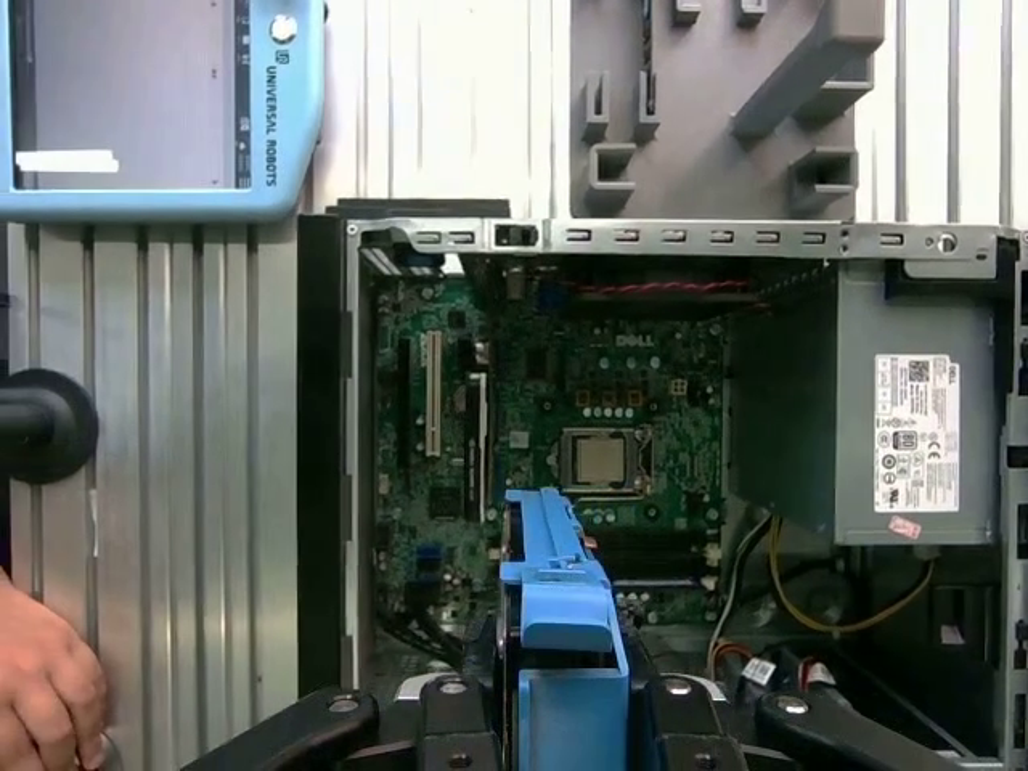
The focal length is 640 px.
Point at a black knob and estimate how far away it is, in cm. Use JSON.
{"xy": [40, 426], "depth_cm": 43.9}
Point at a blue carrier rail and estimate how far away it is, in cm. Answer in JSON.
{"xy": [564, 643], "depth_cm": 13.0}
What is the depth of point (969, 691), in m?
0.333
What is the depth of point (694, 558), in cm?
44.5
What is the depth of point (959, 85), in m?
0.466
